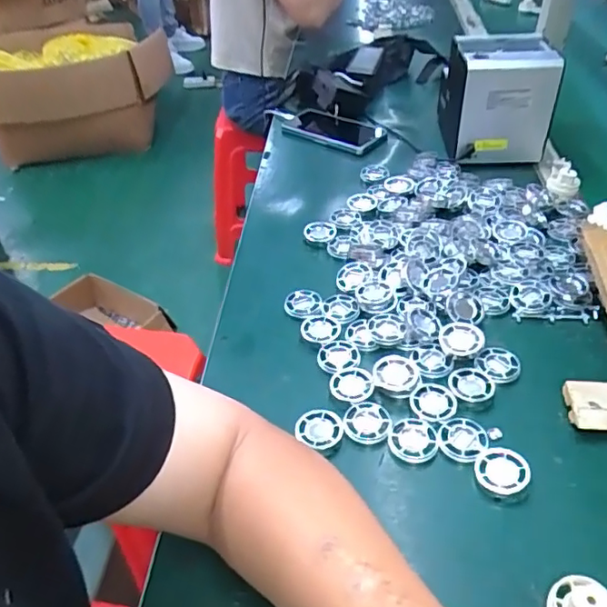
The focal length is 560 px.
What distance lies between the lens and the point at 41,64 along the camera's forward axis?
7.315 ft

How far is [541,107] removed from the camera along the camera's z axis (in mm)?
757

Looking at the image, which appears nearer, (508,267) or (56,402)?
(56,402)

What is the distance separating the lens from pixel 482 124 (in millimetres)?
795

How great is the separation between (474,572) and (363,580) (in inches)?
6.23

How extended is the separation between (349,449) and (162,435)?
194mm

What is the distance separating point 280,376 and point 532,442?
0.23m

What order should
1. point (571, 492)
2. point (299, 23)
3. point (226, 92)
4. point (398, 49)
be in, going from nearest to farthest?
point (571, 492)
point (398, 49)
point (299, 23)
point (226, 92)

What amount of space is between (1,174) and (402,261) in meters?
2.20

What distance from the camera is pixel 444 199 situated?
2.360 ft

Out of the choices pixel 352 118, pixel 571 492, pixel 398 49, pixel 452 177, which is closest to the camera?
pixel 571 492

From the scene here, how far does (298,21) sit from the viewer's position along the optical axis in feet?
4.12

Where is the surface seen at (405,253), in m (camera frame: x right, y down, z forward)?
(0.113, -0.055, 0.622)

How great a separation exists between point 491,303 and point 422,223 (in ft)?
0.45

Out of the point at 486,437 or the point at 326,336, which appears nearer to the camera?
the point at 486,437

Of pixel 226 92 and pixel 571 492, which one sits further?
pixel 226 92

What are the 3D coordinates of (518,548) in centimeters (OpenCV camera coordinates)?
(15.2, 17.3, 39.9)

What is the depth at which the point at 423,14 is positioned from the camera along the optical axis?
4.638 ft

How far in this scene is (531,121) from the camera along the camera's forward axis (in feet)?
2.54

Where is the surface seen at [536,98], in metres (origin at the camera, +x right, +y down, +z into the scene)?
(0.310, -0.272, 0.748)

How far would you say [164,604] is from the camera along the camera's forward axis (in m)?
0.39

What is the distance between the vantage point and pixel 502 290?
1.936 feet

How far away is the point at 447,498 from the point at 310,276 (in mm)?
301
